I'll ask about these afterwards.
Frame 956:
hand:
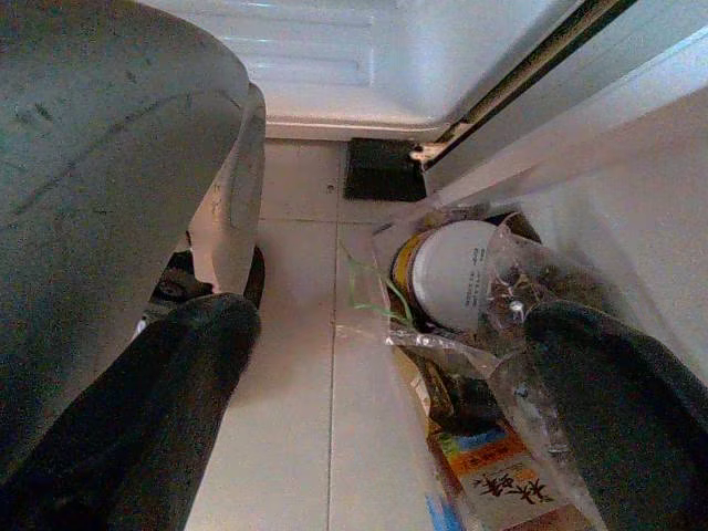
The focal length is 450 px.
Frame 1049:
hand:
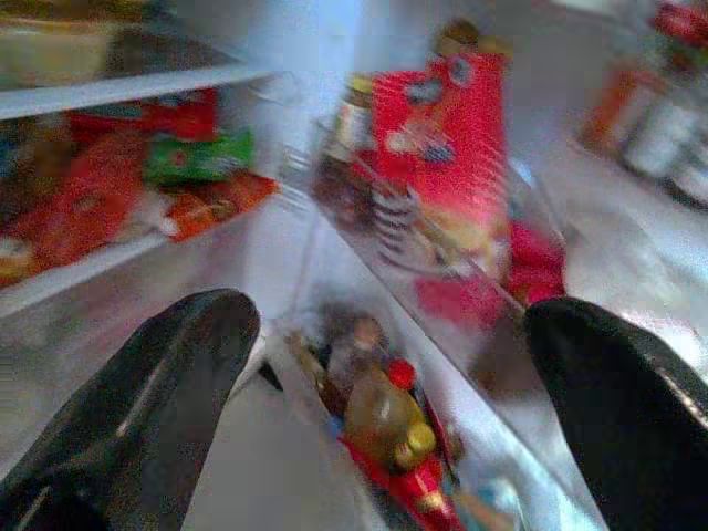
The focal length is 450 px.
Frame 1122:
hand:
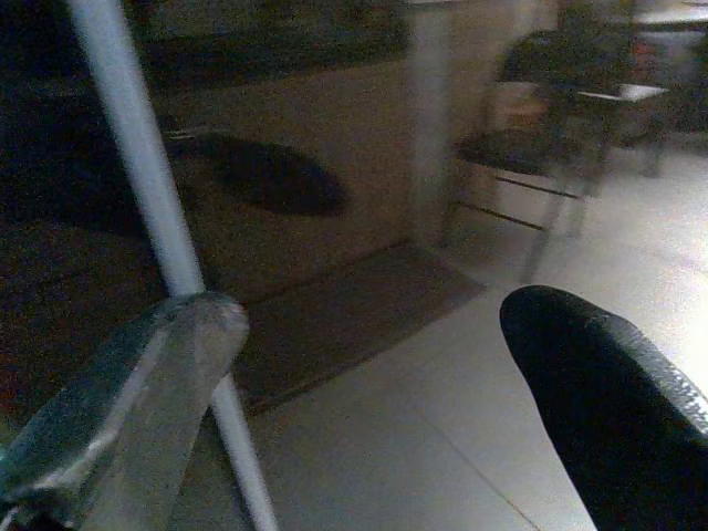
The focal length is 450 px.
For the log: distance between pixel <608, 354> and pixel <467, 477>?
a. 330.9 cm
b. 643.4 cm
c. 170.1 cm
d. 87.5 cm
d

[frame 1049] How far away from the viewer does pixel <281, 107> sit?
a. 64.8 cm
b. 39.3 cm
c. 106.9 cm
a

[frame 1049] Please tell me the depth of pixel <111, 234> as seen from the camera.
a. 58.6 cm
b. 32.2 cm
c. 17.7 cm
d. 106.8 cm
a

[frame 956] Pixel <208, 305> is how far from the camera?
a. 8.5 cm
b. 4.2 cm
a

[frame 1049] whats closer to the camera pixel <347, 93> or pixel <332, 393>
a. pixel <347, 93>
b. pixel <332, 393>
a

